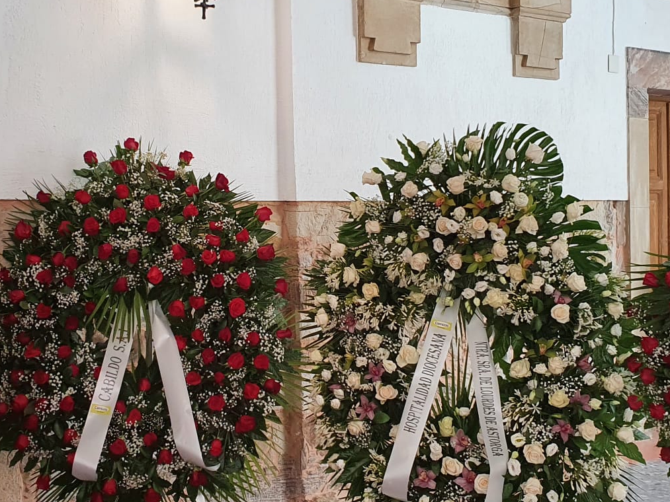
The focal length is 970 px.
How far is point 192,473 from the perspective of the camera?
13.0 ft

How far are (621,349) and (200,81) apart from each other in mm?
2655

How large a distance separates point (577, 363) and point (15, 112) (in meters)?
2.71

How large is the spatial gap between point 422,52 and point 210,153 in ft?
5.43

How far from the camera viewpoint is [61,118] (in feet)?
14.9

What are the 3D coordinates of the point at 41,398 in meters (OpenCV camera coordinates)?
(-1.16, 0.59, 3.80)

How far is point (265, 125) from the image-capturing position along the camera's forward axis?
5.38m

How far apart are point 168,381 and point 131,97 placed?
1.66 metres

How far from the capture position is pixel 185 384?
384 centimetres

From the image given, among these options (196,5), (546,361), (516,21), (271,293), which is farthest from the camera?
(516,21)

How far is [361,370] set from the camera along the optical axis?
11.9ft

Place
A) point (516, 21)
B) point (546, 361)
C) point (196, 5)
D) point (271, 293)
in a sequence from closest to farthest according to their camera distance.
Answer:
point (546, 361) < point (271, 293) < point (196, 5) < point (516, 21)

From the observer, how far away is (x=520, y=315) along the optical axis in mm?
3388

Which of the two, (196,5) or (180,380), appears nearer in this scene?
(180,380)

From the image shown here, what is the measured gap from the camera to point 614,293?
3.54m

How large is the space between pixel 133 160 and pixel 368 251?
124 centimetres

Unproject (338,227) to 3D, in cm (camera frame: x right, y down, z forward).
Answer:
(2, -13, 545)

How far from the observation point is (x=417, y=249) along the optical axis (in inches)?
140

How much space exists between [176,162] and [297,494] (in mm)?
1945

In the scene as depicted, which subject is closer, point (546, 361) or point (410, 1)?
point (546, 361)

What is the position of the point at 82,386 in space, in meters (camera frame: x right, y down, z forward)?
(-1.01, 0.54, 3.85)

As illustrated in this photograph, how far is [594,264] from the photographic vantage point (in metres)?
3.55

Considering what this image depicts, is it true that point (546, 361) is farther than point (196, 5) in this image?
No
